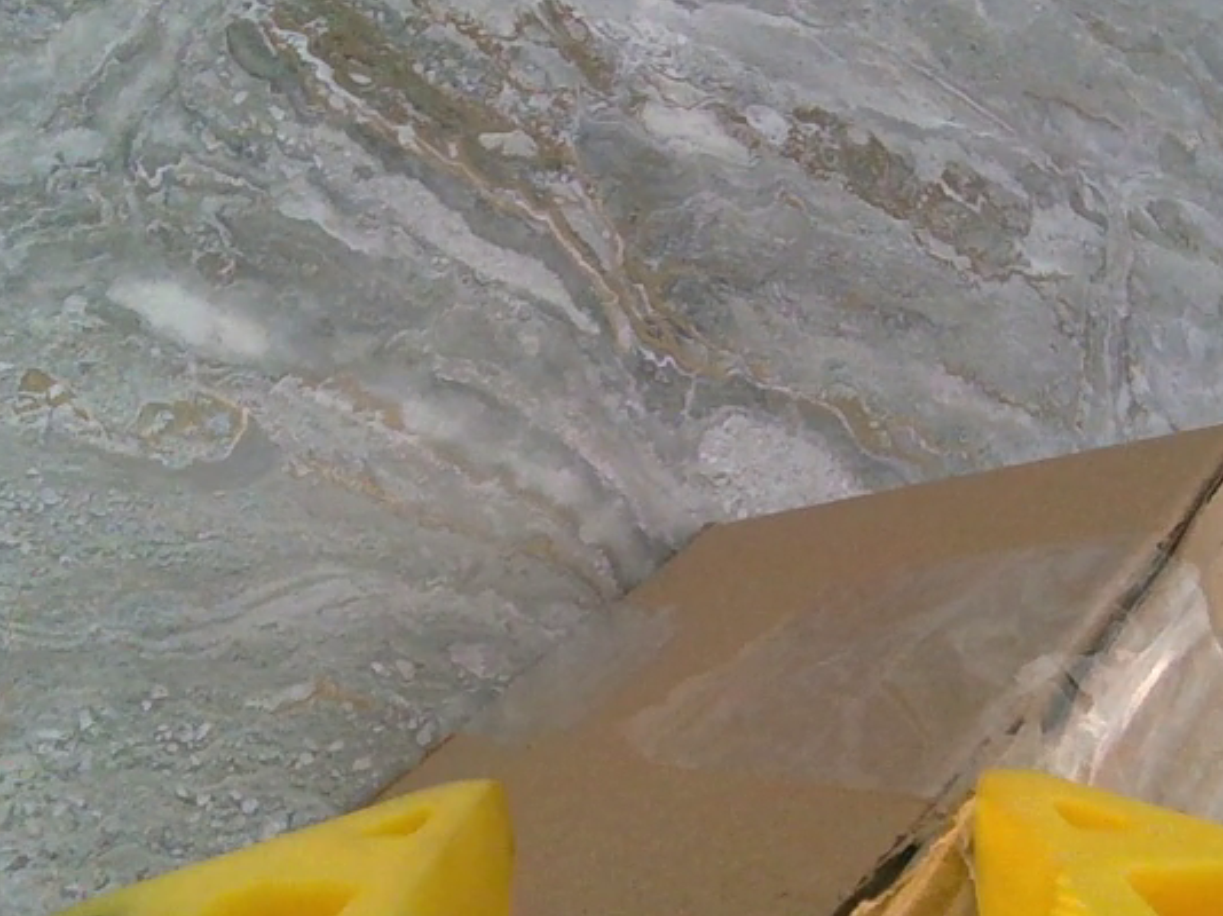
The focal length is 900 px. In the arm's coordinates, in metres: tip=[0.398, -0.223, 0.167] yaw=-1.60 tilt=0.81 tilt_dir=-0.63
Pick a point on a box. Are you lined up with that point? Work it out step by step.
Box: at (738, 770)
Where the gripper would land if lowered vertically: (419, 729)
Offset right in the image ≈ 0.016 m
Offset up in the image ≈ 0.001 m
Image right, in the arm's axes = (cos(yaw), sin(yaw)) = (cos(-1.60), sin(-1.60)) = (-0.029, -1.000)
Image up, in the arm's axes = (-sin(yaw), cos(yaw)) = (1.000, -0.029)
Move = offset right × image right + offset up × image up = 0.016 × (-0.029, -1.000) + 0.001 × (1.000, -0.029) = (0.001, -0.016) m
Target = tip + move = (0.398, -0.223) + (0.001, -0.016) = (0.399, -0.239) m
Distance to move = √(0.001² + (-0.016)²) = 0.016 m
Lined up (within 0.02 m)? 0.016 < 0.02, so yes
